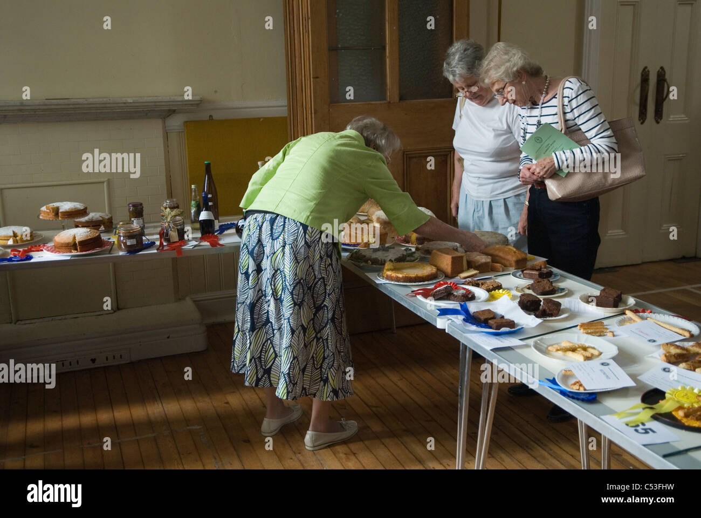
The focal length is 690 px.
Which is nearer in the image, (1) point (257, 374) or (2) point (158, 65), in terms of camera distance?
(1) point (257, 374)

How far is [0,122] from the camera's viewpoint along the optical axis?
3.74 m

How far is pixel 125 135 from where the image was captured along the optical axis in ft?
13.2

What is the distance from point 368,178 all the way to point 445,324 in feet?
2.31

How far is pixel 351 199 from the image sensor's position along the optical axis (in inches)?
105

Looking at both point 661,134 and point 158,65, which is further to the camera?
point 661,134

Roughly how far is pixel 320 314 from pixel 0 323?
7.48 feet

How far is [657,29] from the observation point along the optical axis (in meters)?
5.16

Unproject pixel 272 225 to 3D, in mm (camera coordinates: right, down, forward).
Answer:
(-298, -127, 2652)

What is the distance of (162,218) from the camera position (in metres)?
3.36

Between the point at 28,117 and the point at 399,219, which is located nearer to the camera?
the point at 399,219

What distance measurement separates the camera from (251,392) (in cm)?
354

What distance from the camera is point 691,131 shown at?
545 cm

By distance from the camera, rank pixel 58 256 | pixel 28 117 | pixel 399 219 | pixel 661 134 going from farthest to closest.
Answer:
pixel 661 134
pixel 28 117
pixel 58 256
pixel 399 219

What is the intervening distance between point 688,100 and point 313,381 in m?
4.16

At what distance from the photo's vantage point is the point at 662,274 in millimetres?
5348

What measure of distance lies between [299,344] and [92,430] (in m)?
1.16

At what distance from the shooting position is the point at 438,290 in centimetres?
242

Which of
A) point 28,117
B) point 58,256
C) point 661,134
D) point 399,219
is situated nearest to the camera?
point 399,219

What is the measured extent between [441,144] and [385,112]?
0.40 meters

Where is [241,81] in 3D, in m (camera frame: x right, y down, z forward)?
(-0.66, -1.08, 4.20)

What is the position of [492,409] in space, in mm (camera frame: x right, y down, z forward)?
(512, 543, 2498)

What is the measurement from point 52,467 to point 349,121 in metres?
2.31
